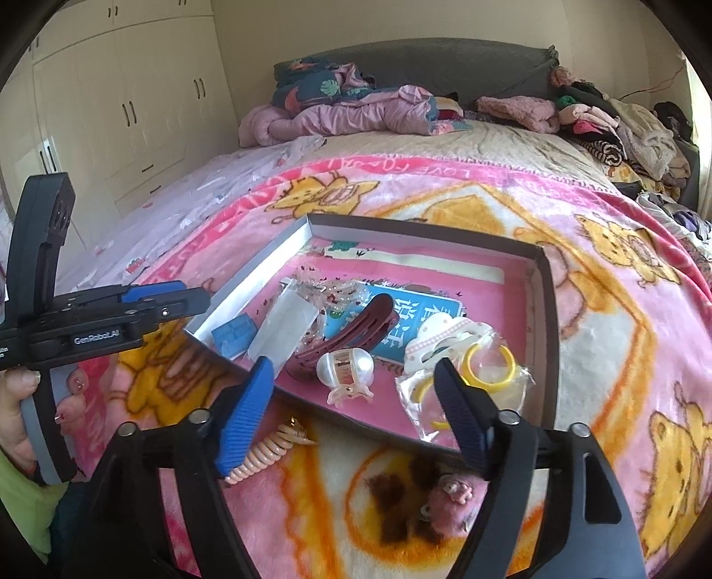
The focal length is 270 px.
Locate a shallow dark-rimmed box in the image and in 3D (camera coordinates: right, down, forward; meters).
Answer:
(423, 227), at (0.081, -0.076, 0.303)

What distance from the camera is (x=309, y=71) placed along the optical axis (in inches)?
47.34

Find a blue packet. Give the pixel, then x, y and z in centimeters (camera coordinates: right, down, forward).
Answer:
(234, 334), at (-10.6, 3.7, 22.7)

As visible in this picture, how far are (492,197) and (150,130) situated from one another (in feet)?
8.08

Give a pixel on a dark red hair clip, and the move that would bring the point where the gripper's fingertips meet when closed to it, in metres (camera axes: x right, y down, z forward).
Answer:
[351,329], offset (-0.003, -0.005, 0.102)

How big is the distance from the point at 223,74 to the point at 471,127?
8.246ft

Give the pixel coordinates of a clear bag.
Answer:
(285, 324)

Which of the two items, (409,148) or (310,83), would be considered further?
(310,83)

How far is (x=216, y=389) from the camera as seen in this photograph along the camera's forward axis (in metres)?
0.21

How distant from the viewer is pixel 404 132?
3.333ft

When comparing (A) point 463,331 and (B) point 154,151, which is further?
(B) point 154,151

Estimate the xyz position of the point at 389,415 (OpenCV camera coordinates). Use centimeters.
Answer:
(2.6, 8.7, 18.0)

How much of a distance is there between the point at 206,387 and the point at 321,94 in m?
1.40

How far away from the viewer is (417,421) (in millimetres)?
152

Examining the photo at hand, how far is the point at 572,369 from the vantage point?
0.561 ft

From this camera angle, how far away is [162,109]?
1476 mm

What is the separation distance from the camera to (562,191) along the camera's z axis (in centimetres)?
43.7

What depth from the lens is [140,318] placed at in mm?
117

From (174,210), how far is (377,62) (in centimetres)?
172.6

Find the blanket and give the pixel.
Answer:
(600, 356)

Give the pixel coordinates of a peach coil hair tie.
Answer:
(266, 454)

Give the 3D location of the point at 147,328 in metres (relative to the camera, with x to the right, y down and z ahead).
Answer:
(-0.119, 0.021, 0.125)
